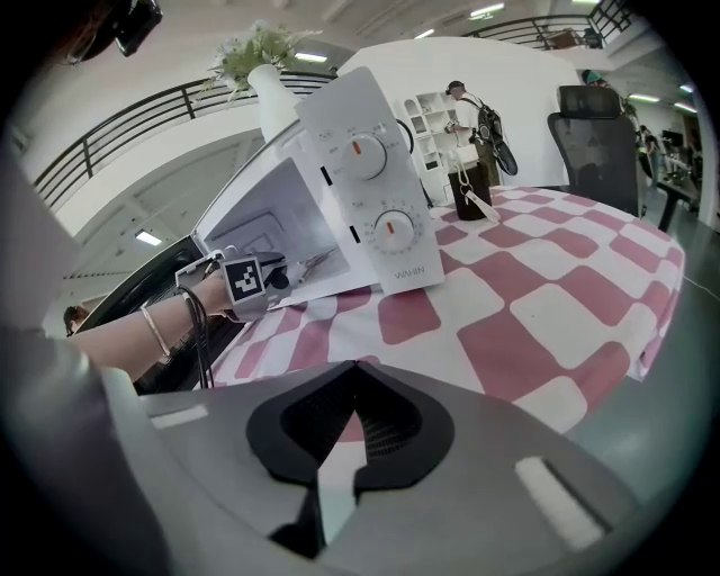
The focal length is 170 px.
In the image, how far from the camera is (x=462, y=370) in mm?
115

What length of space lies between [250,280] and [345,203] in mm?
149

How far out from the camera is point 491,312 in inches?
5.56

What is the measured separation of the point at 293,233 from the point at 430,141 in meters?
2.27

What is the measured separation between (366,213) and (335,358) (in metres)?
0.16

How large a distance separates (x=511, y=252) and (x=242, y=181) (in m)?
0.37

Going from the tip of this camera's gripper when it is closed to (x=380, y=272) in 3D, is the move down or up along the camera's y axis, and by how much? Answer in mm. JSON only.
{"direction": "up", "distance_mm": 66}

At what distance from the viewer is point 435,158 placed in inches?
69.07

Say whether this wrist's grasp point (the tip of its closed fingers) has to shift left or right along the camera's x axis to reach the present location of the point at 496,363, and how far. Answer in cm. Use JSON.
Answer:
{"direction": "right", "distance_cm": 11.0}

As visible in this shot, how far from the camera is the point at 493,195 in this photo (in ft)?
1.22

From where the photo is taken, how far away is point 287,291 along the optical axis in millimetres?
277

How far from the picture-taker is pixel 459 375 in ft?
0.37

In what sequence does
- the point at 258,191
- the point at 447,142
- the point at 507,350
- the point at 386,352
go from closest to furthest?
the point at 507,350, the point at 386,352, the point at 258,191, the point at 447,142

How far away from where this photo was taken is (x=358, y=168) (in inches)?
4.78

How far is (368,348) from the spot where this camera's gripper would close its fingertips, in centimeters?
7.2

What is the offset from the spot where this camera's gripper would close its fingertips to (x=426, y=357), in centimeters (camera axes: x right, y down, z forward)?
(6.3, 1.2, 3.3)

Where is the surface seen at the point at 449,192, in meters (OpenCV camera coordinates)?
(1.033, -1.099, 1.786)

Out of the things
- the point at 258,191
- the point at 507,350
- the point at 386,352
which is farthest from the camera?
the point at 258,191

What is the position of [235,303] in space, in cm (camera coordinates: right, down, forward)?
(-14.8, 2.2, 17.0)

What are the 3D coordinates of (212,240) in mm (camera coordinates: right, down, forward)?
(-303, -88, 269)

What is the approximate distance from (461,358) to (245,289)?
238mm

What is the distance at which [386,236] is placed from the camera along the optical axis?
150 millimetres

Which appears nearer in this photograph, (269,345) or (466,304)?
(466,304)

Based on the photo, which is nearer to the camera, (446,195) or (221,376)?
(221,376)

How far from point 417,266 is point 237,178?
258mm

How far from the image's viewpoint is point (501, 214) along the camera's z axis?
0.27 meters

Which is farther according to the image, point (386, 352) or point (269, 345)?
point (269, 345)
